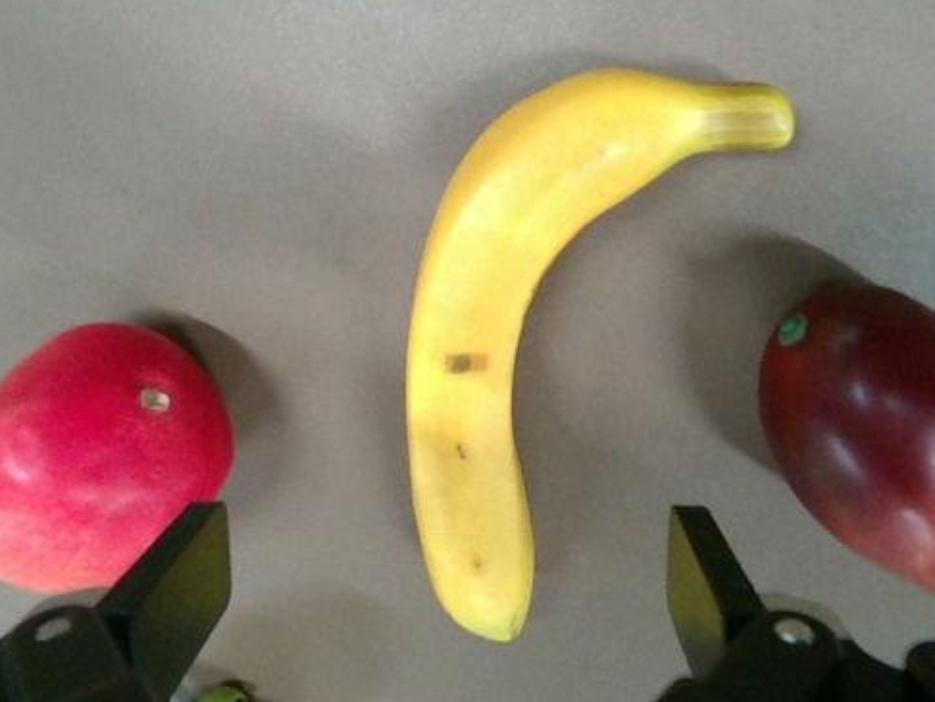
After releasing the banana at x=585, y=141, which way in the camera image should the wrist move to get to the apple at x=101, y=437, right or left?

left

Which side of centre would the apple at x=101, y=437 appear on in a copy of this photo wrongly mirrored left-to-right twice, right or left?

left

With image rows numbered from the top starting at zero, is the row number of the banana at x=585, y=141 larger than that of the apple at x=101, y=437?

no

